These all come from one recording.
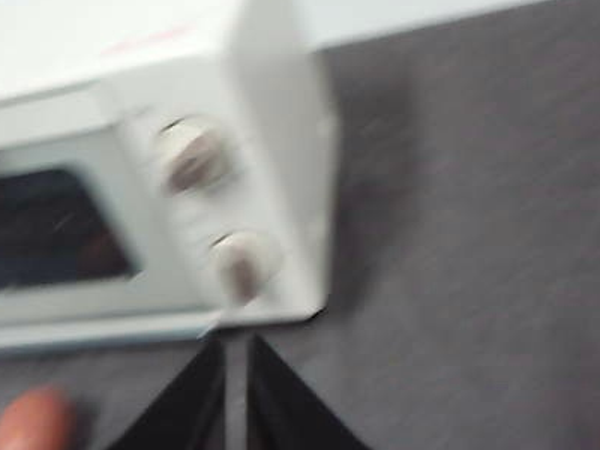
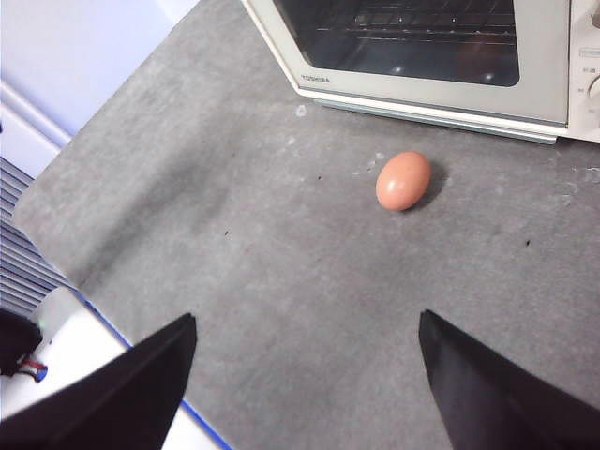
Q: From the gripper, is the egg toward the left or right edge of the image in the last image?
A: right
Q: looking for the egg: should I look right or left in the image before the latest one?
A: left
